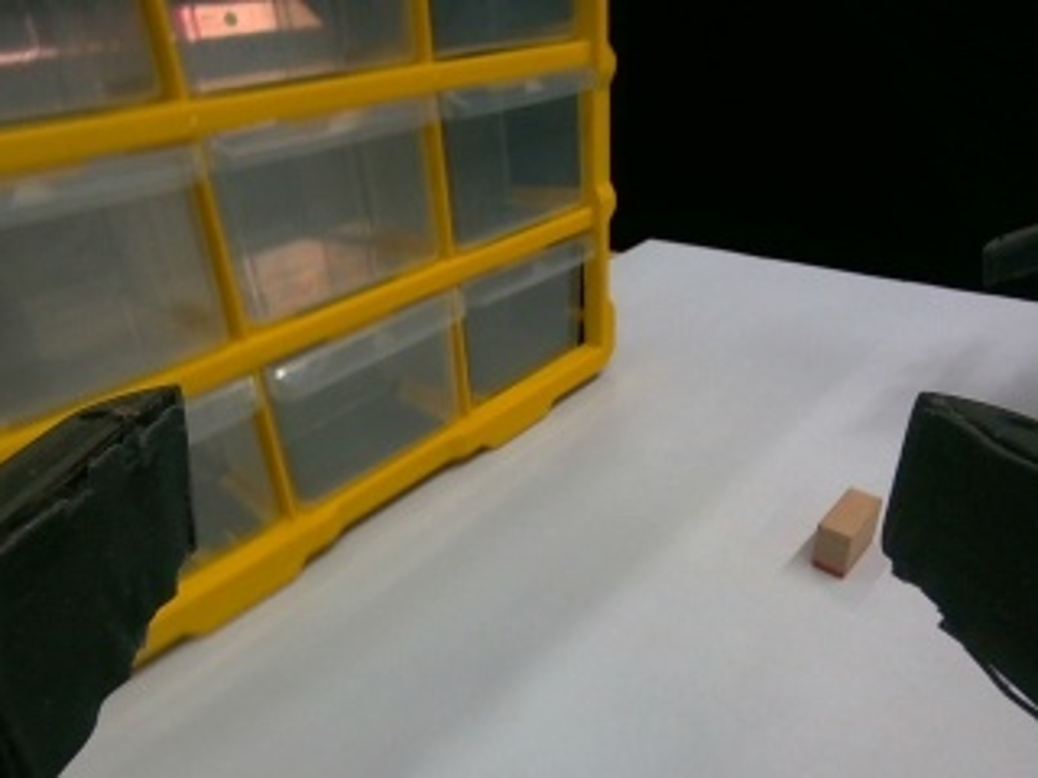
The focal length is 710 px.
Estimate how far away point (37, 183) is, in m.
0.228
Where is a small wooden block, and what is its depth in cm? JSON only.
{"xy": [848, 526], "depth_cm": 30.7}
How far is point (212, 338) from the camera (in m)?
0.293
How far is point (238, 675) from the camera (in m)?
0.295
